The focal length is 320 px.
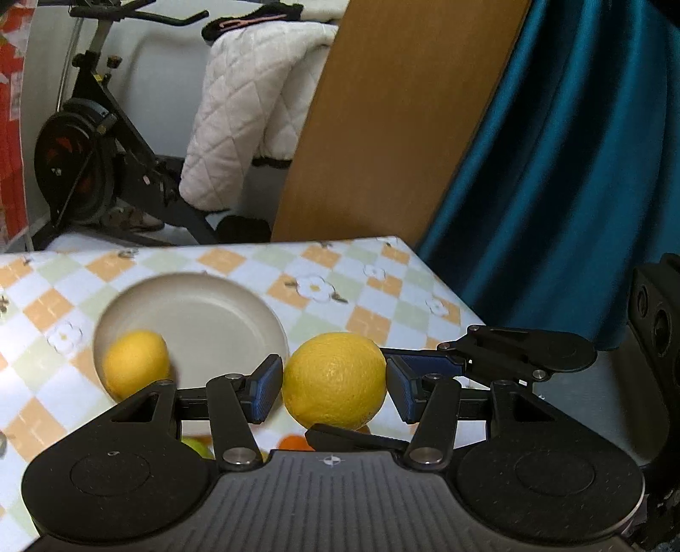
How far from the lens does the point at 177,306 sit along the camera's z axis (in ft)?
1.055

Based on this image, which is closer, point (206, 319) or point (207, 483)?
point (207, 483)

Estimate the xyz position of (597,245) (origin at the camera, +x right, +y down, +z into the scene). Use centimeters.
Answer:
(47.7, -7.5, 42.2)

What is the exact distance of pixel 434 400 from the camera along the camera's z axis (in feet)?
0.286

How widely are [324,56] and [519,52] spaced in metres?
0.455

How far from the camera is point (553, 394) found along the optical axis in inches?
4.77

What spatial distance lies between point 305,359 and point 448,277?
0.562 metres

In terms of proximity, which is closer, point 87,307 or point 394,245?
point 87,307

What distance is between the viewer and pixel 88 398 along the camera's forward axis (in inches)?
8.29

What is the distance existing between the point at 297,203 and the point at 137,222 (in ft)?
2.948

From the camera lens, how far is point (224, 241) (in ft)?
3.656

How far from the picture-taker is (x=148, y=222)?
3.798 ft

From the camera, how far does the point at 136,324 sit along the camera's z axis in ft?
0.926

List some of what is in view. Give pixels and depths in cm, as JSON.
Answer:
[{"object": "checked tablecloth", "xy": [382, 297], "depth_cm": 46.9}, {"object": "curtain", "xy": [552, 170], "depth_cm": 44.4}, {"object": "yellow lemon", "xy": [335, 379], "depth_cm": 14.5}, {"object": "beige plate", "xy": [238, 314], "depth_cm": 34.3}, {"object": "bench", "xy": [361, 280], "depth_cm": 48.5}]

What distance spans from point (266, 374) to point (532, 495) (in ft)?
0.346

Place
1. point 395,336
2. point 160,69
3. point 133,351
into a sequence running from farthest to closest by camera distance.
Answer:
point 160,69 > point 395,336 > point 133,351

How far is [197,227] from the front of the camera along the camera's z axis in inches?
39.41

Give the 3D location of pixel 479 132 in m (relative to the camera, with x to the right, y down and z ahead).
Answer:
(0.288, -0.303, 0.522)
